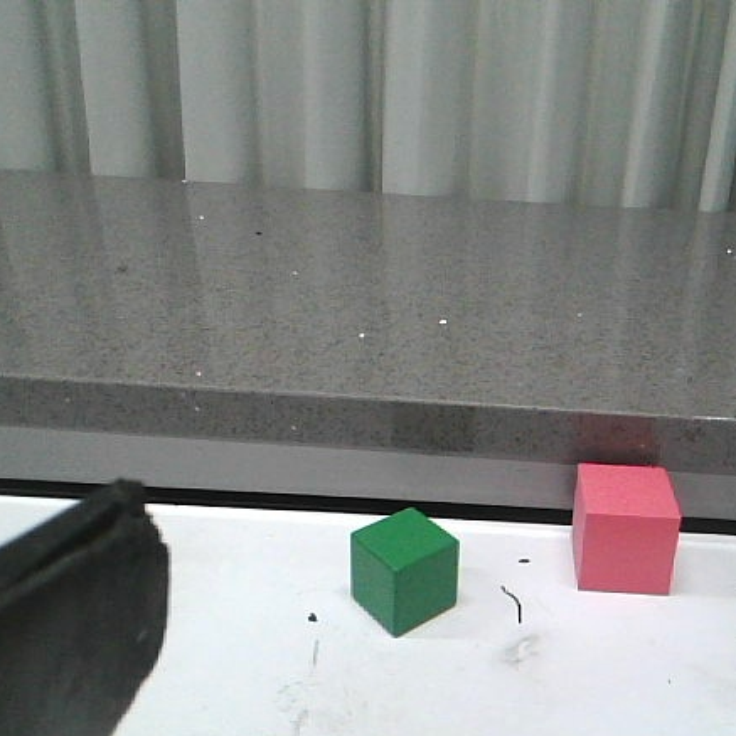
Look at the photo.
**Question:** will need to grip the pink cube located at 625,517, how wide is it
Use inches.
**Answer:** roughly 2.6 inches

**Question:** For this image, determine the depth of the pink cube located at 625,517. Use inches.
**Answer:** roughly 20.1 inches

